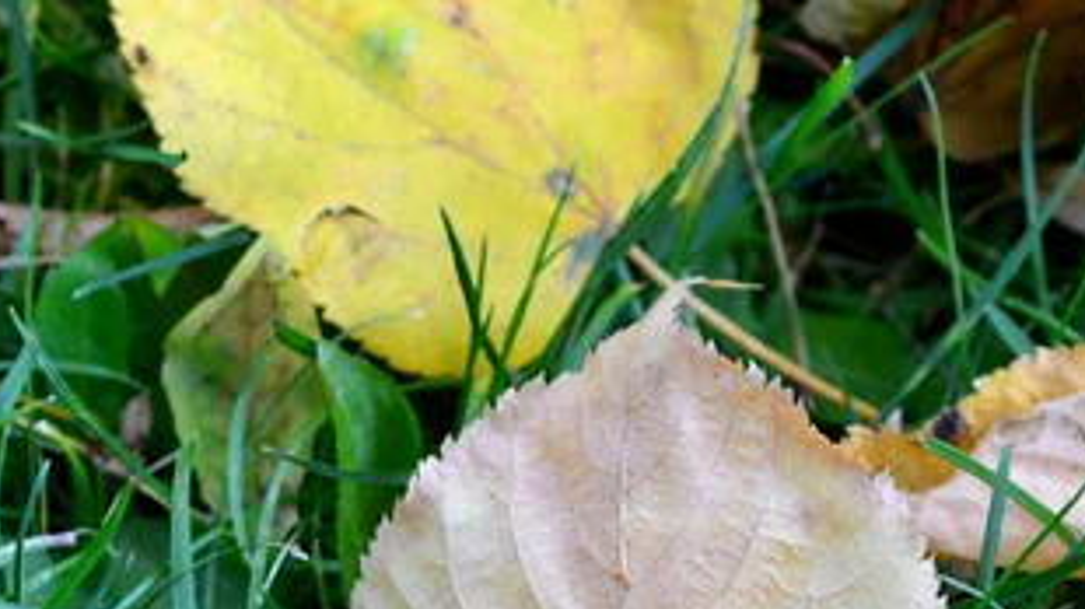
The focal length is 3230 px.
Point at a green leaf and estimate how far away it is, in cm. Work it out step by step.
Pixel: (243, 379)
Edge pixels: (229, 505), (257, 239)
Size in pixels = √((257 - 229)² + (505 - 239)²) = 267 px
Real size ≈ 2.9 cm
Distance from the camera = focal length × real size / size in pixels = 3230 × 2.9 / 267 = 35.1 cm
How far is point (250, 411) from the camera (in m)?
0.35
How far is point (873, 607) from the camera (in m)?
0.32
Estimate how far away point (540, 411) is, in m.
0.32
